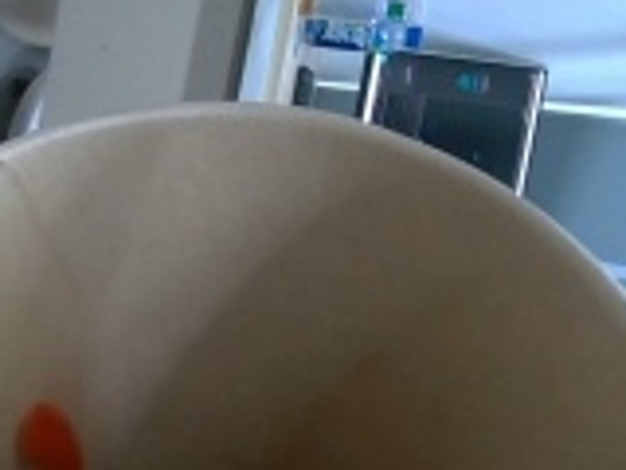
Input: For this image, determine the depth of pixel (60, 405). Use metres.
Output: approximately 0.111 m
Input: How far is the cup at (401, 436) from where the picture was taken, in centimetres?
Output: approximately 11.3 cm
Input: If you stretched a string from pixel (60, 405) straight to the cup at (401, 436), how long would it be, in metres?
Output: approximately 0.045 m
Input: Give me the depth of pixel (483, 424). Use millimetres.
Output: approximately 98 mm
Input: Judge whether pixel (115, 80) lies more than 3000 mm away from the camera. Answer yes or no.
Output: no
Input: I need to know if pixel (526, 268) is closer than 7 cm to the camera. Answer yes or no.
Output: no
